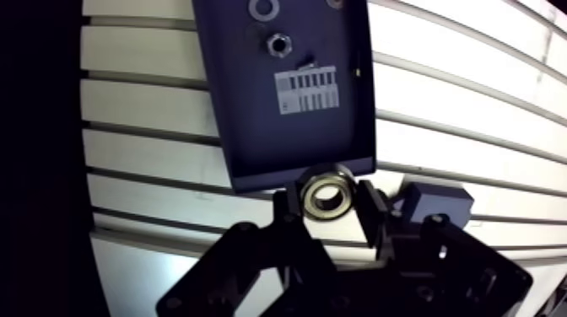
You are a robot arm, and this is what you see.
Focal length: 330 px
Q: The bearing at column 326, row 191 vs the tray at column 287, row 126: is the first one farther from the camera? Format: JSON
A: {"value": false}
Q: Is distance camera to the surface at column 463, row 114 smaller than 70 cm? Format: JSON
A: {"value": true}
Q: Please compute the straight-line distance between the tray at column 287, row 126 and the bearing at column 326, row 191. (in cm) Format: JSON
A: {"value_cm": 10.5}
Q: From the camera's point of view, is the surface at column 461, row 237 more than 20 cm away? Format: JSON
A: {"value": false}
Q: Of the surface at column 480, row 28 and the surface at column 326, row 240, which lies nearer to the camera? Format: JSON
A: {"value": "surface at column 480, row 28"}
Q: camera distance: the surface at column 411, row 34 less than the surface at column 499, row 184? Format: JSON
A: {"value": true}
Q: How far from the camera would you say the surface at column 406, row 68 is? (in cm) Format: JSON
A: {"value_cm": 26.6}
